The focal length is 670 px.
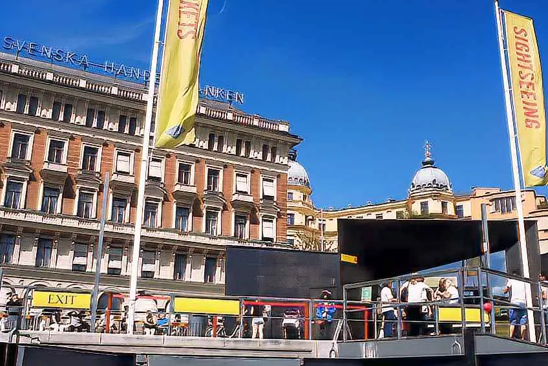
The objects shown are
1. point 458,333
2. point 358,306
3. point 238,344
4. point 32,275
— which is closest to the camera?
point 458,333

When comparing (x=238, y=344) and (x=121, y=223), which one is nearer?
(x=238, y=344)

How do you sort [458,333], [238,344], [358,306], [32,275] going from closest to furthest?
[458,333], [238,344], [358,306], [32,275]

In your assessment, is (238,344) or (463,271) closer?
(463,271)

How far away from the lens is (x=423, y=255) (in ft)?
68.0

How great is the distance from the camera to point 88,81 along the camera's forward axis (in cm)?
6172

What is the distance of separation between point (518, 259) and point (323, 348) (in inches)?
366

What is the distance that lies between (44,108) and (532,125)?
1871 inches

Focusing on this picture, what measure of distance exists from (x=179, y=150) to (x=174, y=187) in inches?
151

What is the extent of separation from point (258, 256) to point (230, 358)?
9089 millimetres

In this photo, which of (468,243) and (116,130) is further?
(116,130)

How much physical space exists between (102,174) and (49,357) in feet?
176

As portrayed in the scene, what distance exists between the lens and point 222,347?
14.4 m

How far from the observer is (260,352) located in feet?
47.0

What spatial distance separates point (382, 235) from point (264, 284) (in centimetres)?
390

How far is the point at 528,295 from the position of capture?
15.0 meters

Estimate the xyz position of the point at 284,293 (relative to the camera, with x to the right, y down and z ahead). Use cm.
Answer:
(30, 333, 2020)

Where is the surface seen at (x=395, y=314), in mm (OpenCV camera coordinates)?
(2529, 2745, 14022)

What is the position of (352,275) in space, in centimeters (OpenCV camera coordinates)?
(237, 278, 2025)

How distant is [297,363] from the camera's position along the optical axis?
37.2ft

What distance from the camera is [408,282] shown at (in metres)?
13.7

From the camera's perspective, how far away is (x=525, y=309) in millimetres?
12398

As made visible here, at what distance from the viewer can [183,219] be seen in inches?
2542
